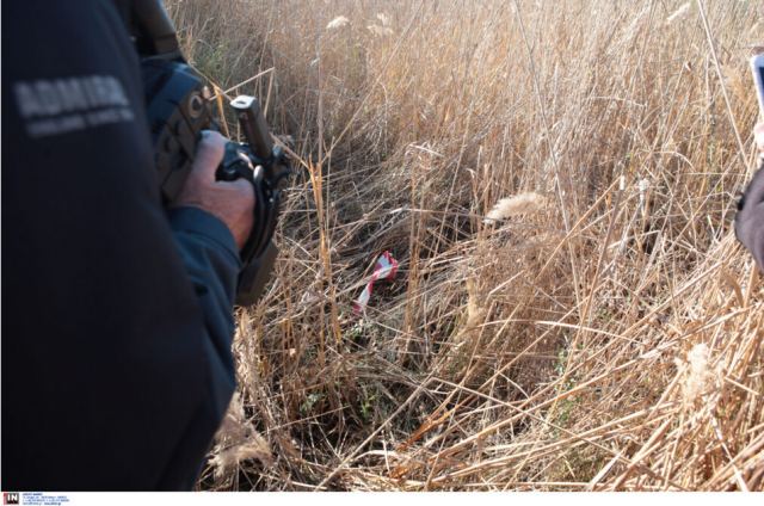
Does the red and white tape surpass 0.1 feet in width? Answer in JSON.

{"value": true}

